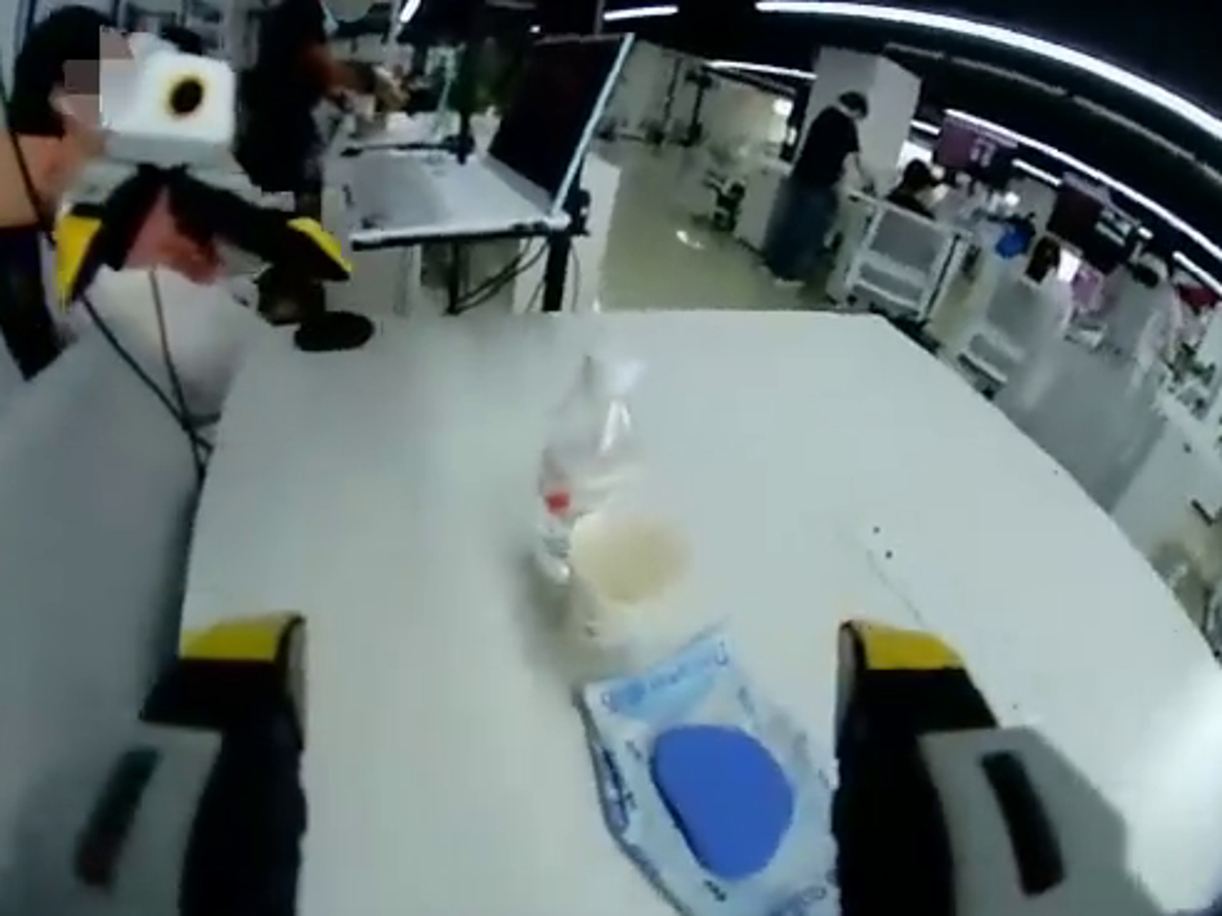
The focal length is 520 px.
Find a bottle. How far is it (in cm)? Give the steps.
Location: (593, 454)
Edge pixels: (541, 468), (638, 471)
Apparent span = √((638 − 541)² + (471 − 468)²) = 97 px
Actual span ≈ 6.0 cm
Distance from the camera = focal length × actual span / apparent span = 520 × 6.0 / 97 = 32.2 cm
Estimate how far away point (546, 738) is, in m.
0.266
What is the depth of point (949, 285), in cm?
265.2
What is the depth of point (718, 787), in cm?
23.5
